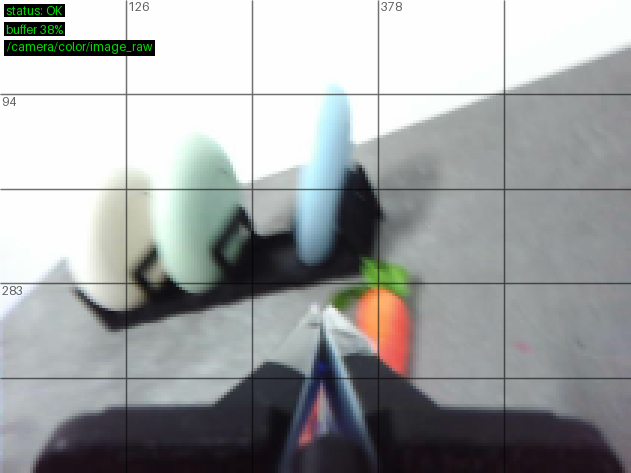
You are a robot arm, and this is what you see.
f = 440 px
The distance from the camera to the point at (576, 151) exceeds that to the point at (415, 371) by 0.147m.
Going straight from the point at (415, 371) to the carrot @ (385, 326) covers 0.041m.
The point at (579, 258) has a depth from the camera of 0.372m.
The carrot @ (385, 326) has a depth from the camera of 0.359m.
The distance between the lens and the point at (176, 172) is 0.443m.
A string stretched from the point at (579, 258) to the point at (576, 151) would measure 0.184m.
